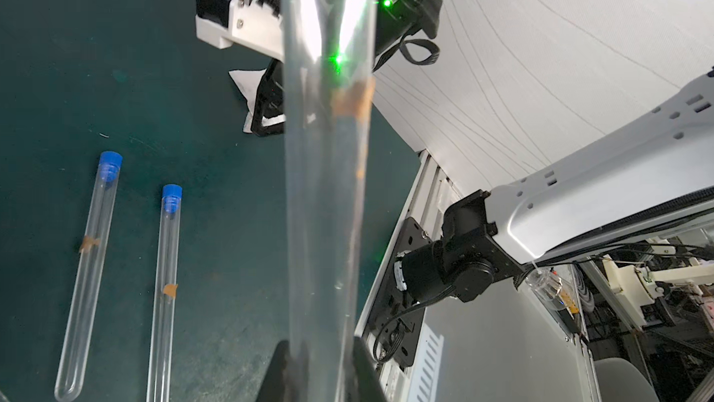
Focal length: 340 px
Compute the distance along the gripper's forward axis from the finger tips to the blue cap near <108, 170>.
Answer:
17.3 centimetres
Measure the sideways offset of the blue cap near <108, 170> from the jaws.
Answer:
Left: 16.1 centimetres
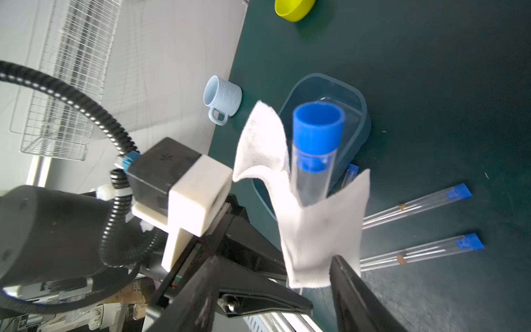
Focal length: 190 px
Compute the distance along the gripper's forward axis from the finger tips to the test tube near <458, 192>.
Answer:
12.9 centimetres
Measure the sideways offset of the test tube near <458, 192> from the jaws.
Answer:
Right: 22.5 centimetres
